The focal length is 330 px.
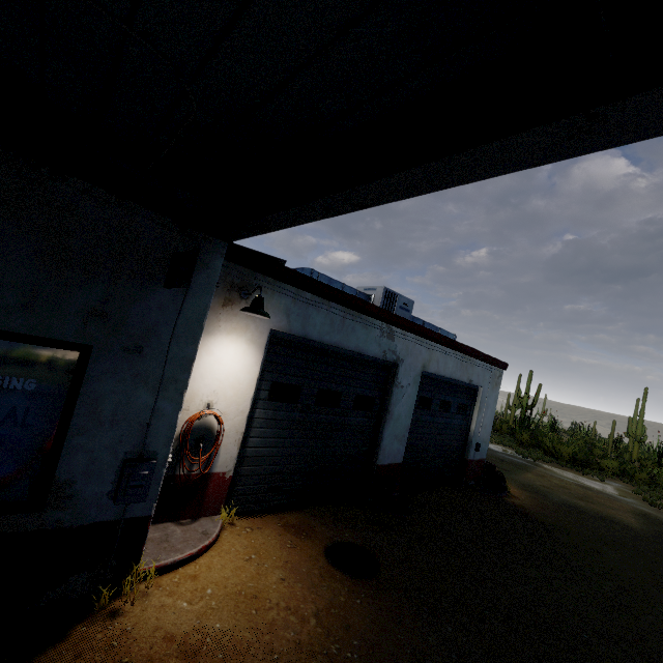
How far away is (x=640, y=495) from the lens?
2028 centimetres

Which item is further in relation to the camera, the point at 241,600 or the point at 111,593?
the point at 241,600

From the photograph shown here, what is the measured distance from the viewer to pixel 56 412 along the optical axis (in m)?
3.13

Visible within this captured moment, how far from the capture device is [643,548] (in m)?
9.67

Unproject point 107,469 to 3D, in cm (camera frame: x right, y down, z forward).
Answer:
(-230, 142, 339)

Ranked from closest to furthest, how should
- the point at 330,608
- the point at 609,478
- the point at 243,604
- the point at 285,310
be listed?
the point at 243,604, the point at 330,608, the point at 285,310, the point at 609,478

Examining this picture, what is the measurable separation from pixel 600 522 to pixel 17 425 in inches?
605

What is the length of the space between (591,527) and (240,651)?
11.7m

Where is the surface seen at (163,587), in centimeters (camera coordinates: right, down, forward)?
(-190, 289, 374)

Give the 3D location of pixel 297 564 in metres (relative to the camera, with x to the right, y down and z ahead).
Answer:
(-0.49, 3.37, 4.80)

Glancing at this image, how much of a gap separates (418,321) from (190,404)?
735 cm

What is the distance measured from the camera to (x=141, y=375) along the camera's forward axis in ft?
11.5

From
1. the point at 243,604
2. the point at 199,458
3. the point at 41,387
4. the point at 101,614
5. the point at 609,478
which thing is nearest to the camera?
the point at 41,387

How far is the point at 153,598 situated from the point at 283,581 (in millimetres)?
1542

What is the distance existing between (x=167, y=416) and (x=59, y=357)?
118 cm

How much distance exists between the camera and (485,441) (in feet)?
37.4

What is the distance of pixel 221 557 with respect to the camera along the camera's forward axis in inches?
175

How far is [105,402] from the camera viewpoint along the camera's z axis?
131 inches

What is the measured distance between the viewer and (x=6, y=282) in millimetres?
2785

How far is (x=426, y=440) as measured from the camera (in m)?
9.26

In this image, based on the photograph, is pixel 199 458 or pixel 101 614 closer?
pixel 101 614

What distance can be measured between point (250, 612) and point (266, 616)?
0.63 feet

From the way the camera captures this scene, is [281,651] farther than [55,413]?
Yes
